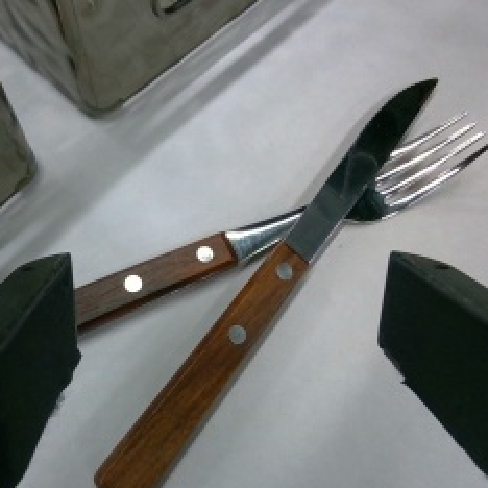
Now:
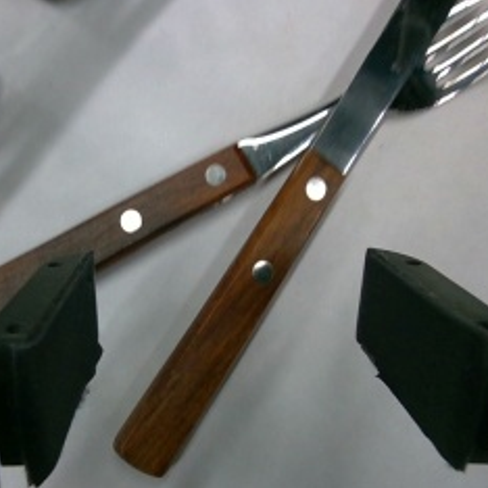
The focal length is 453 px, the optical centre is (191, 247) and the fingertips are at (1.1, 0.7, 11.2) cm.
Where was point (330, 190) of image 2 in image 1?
[296, 273]
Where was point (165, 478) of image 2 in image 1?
out of view
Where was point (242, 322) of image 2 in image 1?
[217, 375]
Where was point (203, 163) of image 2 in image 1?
[196, 244]
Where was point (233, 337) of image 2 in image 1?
[208, 386]
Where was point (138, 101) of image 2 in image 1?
[149, 194]
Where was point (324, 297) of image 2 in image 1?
[290, 364]
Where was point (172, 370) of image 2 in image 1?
[153, 410]
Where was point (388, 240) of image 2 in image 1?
[347, 321]
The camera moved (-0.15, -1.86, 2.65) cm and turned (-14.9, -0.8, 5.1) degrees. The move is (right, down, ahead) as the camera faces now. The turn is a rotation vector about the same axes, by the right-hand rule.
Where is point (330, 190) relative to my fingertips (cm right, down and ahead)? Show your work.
Match in image 1: (296, 273)
Lens distortion: small
Corrected for the turn = (296, 273) rotated by (14.9, 0.8, -5.1) degrees = (302, 144)
Disparity in y = 144 - 190 = -46 px
Pixels from centre = 144 - 247 = -103 px
Depth = (focal length * move down - pixels from centre * move ahead) / disparity = (453 * (-1.86) - (-103) * 2.65) / (-46) = (-842.58 - (-272.95)) / (-46) = -569.63 / (-46) = 12.4 cm
Right of the camera = (x - centre x) * depth / focal length = (330 - 191) * 12.4 / 453 = 3.8 cm
Down from the camera = (y - centre y) * depth / focal length = (190 - 247) * 12.4 / 453 = -1.6 cm
Offset = (right, down, depth) - fingertips = (3.8, -1.6, 12.4) - (1.1, 0.7, 11.2) = (2.7, -2.3, 1.2) cm
Between the fingers? no
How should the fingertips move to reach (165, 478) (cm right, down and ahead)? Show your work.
Match in image 1: out of view, so can't triangulate
Depth by eye ≈ 12.4 cm
Right of the camera = (x - centre x) * depth / focal length = (165 - 191) * 12.4 / 453 = -0.7 cm
Down from the camera = (y - centre y) * depth / focal length = (478 - 247) * 12.4 / 453 = 6.3 cm
Offset = (right, down, depth) - fingertips = (-0.7, 6.3, 12.4) - (1.1, 0.7, 11.2) = (-1.8, 5.6, 1.2) cm
Between the fingers? no
